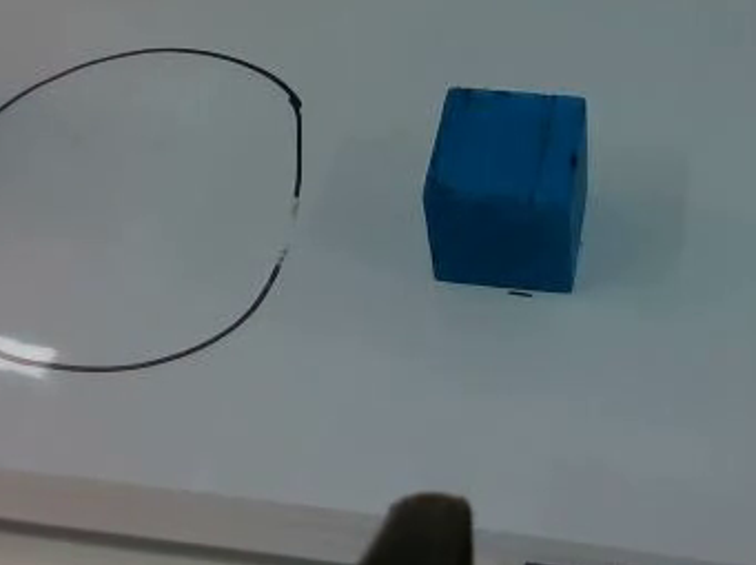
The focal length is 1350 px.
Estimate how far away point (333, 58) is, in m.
0.555
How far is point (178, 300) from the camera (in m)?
0.476
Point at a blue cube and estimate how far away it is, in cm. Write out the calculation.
Pixel: (511, 189)
Edge pixels: (497, 287), (514, 91)
Apparent span = √((514 − 497)² + (287 − 91)²) = 197 px
Actual span ≈ 6.8 cm
Depth = focal length × actual span ÷ apparent span = 1350 × 6.8 ÷ 197 = 46.6 cm
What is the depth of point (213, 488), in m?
0.427
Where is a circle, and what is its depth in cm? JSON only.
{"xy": [111, 209], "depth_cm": 50.5}
